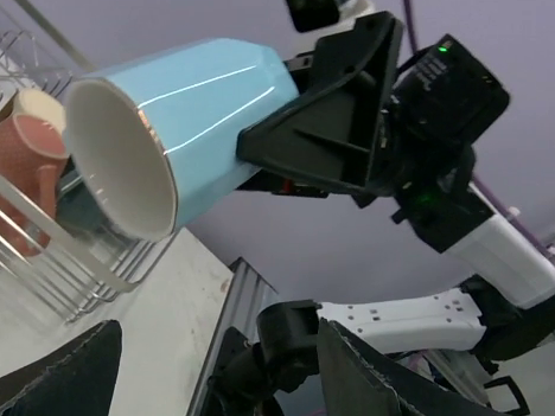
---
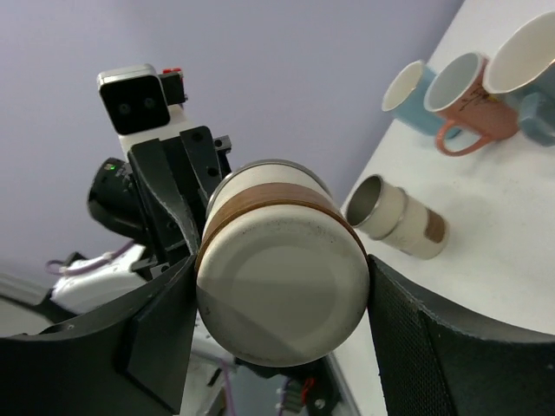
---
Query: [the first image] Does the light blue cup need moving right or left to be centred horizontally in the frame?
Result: Right
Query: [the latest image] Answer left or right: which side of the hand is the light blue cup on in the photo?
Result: Right
